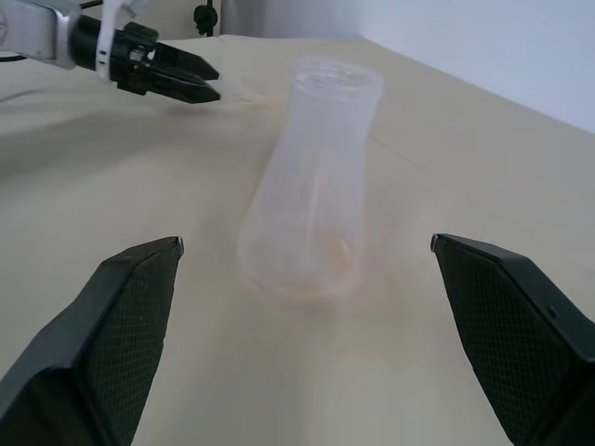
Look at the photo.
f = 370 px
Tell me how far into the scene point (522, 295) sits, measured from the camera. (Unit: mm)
66 millimeters
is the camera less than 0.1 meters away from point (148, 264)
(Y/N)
Y
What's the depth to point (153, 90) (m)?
0.355 meters
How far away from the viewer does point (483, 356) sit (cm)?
7.6 centimeters
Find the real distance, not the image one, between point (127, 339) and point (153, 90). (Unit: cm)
34.1 centimeters
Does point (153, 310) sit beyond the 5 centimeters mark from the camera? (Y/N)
Y
